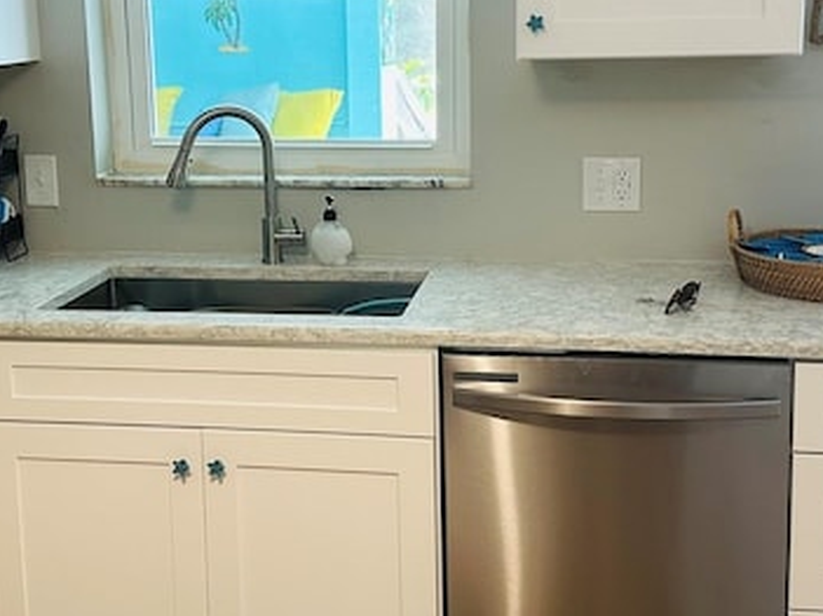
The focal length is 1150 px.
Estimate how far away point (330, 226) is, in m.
2.506
